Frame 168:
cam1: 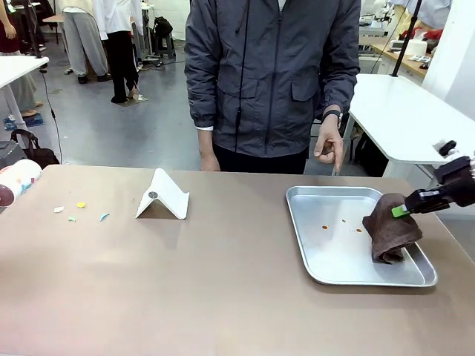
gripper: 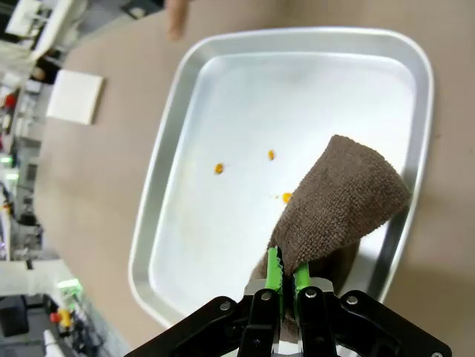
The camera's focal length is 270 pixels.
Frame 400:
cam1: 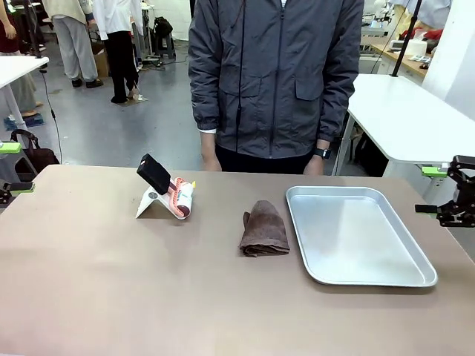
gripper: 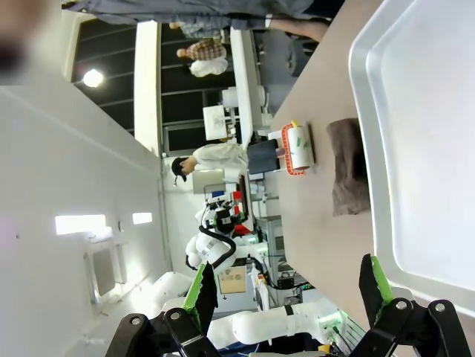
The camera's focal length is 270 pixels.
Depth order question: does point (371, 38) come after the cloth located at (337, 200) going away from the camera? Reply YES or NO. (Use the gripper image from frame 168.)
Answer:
YES
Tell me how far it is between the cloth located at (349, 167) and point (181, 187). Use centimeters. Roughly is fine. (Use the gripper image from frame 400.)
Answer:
roughly 571 cm
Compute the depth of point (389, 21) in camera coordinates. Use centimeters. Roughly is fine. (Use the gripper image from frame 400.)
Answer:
roughly 26 cm
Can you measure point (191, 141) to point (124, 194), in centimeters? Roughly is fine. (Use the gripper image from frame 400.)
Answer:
roughly 267 cm
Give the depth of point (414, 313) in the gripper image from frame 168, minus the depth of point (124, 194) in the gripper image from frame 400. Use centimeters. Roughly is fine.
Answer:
-368 cm
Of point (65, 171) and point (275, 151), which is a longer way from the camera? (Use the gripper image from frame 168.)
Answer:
point (65, 171)
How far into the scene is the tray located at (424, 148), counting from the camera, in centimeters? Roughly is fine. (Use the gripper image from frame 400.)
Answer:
roughly 26 cm
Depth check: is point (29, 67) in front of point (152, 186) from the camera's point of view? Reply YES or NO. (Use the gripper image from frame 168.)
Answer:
NO
